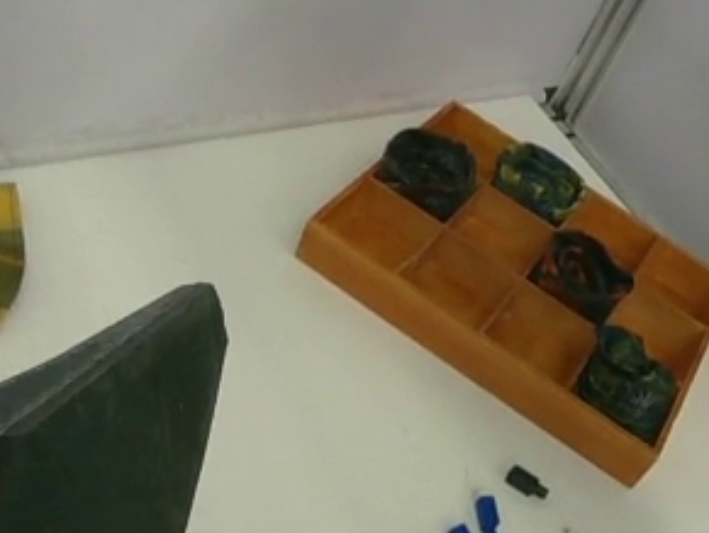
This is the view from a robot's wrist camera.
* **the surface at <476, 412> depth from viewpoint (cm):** 78.7
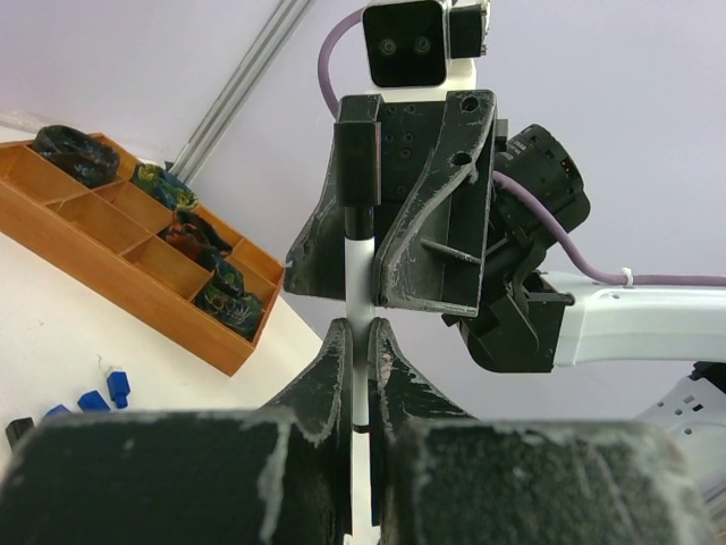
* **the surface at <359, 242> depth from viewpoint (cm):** 13.1
